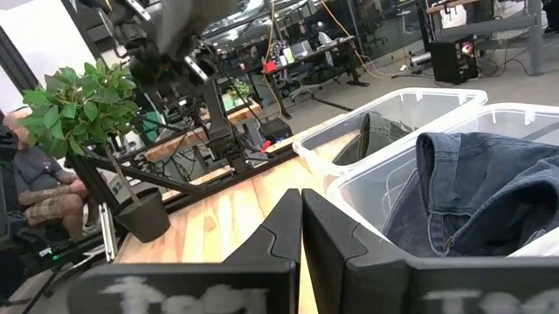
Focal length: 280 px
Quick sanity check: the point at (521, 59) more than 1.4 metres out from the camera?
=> Yes
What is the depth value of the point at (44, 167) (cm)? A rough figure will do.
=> 205 centimetres
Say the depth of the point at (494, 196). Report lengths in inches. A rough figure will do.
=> 9 inches
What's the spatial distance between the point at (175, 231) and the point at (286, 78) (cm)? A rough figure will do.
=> 428 centimetres
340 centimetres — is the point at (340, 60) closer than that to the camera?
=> No
